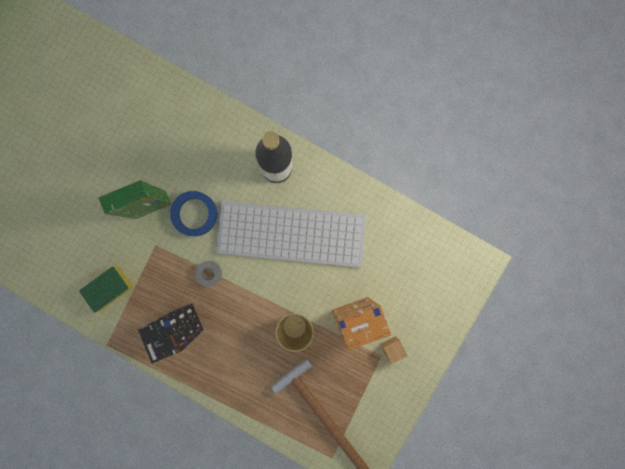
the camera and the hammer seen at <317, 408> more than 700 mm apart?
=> yes
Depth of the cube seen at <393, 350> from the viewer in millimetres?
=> 1043 mm
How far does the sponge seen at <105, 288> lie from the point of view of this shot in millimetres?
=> 1020 mm
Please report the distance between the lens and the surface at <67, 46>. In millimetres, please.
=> 1065 mm
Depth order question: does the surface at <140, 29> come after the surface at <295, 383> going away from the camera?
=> yes
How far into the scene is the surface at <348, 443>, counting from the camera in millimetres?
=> 1055 mm
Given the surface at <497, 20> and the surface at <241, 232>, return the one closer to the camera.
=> the surface at <241, 232>
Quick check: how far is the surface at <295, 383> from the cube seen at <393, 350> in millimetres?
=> 248 mm
